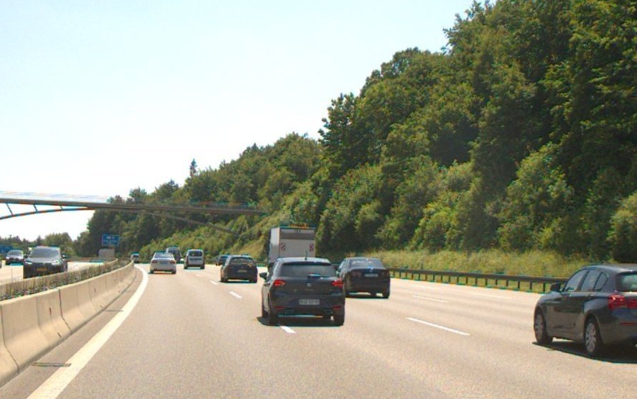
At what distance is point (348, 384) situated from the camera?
45.4ft

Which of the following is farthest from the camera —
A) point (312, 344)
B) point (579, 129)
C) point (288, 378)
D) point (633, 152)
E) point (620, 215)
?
point (579, 129)

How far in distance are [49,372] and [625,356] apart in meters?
8.54

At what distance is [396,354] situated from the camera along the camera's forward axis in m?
18.2

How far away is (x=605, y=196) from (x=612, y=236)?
17.7 ft

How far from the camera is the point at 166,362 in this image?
1601cm

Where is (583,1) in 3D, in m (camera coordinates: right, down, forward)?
(17.64, -12.57, 79.86)

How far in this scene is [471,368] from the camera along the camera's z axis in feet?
52.9

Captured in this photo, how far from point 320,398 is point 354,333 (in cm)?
1029

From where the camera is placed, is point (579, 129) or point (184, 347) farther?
point (579, 129)

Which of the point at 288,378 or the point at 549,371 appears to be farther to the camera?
the point at 549,371

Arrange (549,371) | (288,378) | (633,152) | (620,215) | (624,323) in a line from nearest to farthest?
(288,378) < (549,371) < (624,323) < (620,215) < (633,152)

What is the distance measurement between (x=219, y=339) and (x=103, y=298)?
11.4 metres

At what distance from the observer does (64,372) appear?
14.5m

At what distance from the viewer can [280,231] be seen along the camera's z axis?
2939 inches

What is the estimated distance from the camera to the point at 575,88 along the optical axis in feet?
245

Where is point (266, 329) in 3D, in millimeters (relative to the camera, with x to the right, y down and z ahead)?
(-1074, 2535, 23637)

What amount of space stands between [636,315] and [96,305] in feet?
48.9

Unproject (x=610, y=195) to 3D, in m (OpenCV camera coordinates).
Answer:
(16.26, -0.15, 66.34)

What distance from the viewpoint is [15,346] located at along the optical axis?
1454cm

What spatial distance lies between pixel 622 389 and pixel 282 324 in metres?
12.2

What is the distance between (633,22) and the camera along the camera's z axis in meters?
70.1

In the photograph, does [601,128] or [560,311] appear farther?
[601,128]
